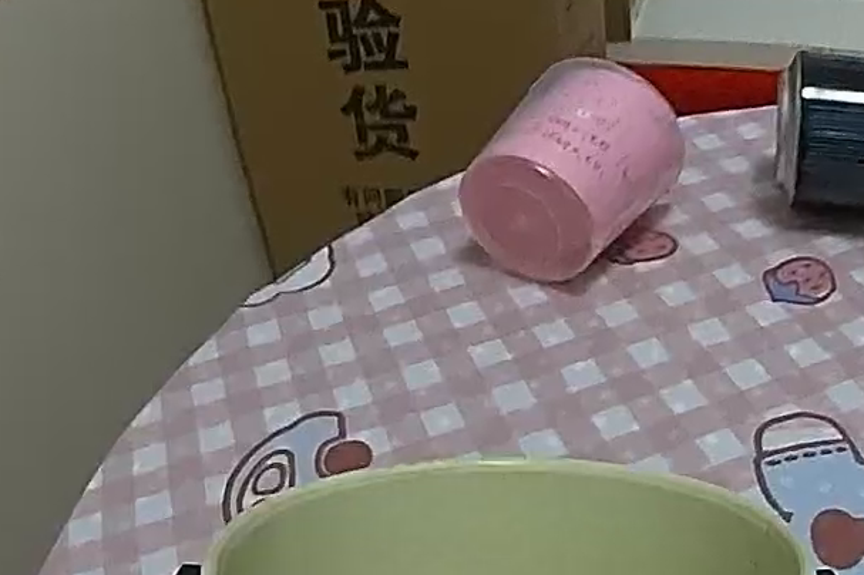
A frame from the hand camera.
With the gripper camera view in mind, would the pink cup be wider than 10 centimetres? Reply YES or NO.

NO

Keeping the camera still, which direction would the pink cup have to move to be centred left-to-right in the image? Answer left or right.

left

